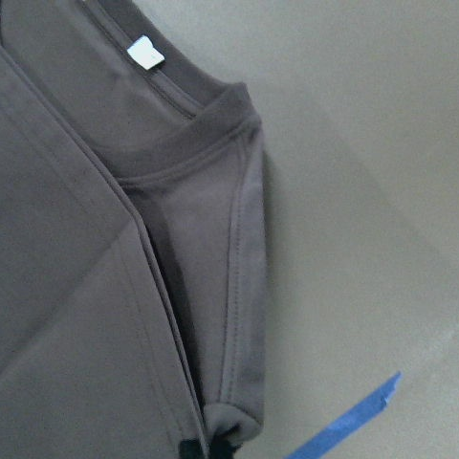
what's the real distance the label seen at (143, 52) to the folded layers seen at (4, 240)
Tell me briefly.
approx 13.8cm
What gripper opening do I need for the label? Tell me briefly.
Looks like 1.3cm.
